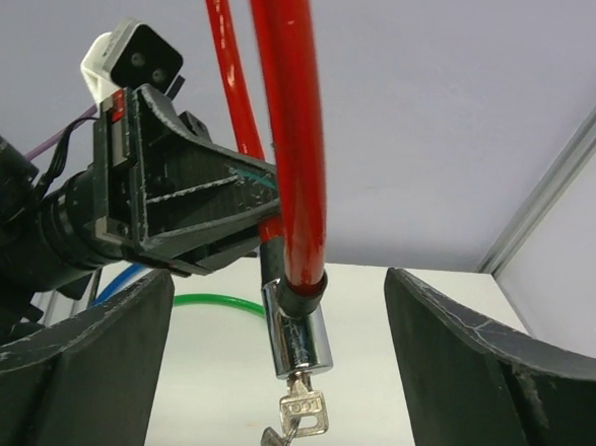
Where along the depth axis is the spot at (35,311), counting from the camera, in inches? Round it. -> 11 in, roughly.
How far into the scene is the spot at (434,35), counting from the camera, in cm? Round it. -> The depth is 57 cm.
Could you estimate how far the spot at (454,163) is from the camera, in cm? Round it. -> It's 71 cm away.
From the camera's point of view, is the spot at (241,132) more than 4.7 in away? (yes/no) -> yes
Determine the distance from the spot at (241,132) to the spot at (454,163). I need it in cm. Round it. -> Roughly 56 cm in a straight line.
